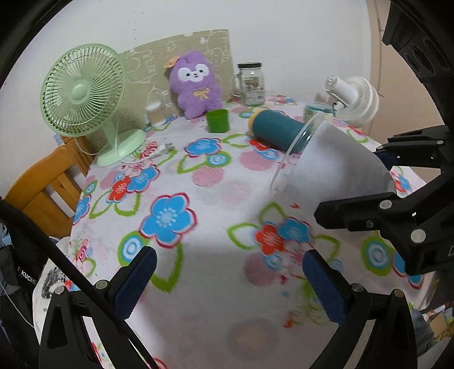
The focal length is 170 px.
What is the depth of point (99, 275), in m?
0.177
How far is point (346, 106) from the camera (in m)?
0.601
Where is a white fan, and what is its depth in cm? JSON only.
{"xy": [355, 96], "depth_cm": 53.6}
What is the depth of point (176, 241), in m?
0.205
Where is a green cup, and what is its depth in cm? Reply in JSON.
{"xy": [216, 118], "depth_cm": 34.8}
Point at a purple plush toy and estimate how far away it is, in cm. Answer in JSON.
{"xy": [191, 80], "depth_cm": 40.7}
